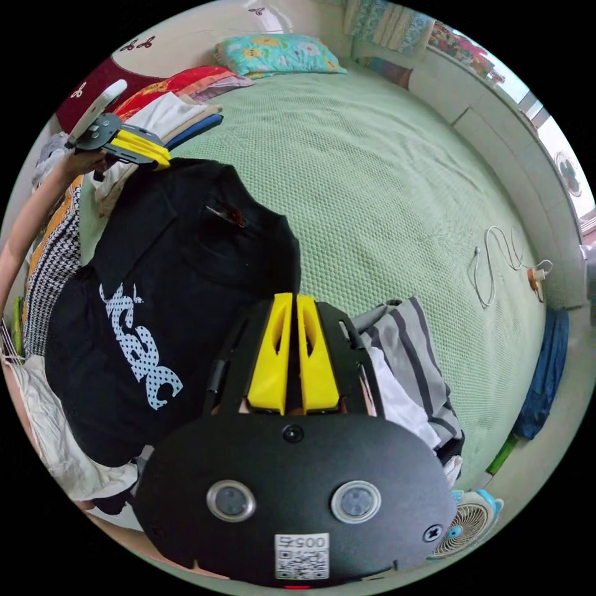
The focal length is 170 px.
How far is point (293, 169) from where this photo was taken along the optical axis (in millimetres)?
227

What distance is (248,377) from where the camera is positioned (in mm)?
65

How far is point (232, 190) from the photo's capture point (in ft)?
0.672

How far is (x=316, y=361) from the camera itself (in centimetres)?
7.3

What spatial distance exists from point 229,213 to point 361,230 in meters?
0.182

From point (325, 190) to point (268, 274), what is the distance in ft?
0.507

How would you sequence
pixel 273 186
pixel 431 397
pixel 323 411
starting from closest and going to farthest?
pixel 323 411 < pixel 431 397 < pixel 273 186

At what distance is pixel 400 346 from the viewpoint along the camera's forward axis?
0.161m

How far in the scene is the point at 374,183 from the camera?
0.786 ft

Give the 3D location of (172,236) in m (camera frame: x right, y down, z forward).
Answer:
(-0.186, -0.094, 0.204)

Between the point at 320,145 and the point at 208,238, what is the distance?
0.255m

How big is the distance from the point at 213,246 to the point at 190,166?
0.166 m

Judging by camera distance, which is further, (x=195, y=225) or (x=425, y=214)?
(x=425, y=214)

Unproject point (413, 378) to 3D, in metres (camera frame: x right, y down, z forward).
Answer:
(0.122, 0.083, 0.152)

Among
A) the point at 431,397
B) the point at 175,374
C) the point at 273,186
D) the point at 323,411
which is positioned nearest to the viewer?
the point at 323,411

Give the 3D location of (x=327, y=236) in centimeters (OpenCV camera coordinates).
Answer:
(3.6, -8.4, 21.7)

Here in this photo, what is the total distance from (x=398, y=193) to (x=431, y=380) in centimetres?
29.4

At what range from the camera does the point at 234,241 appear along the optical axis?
20.6 centimetres

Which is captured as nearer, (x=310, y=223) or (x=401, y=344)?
(x=401, y=344)

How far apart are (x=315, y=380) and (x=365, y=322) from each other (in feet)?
0.445

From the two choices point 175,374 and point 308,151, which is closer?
point 175,374

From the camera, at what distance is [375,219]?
227 mm

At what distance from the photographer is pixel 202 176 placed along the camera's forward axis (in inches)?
7.93
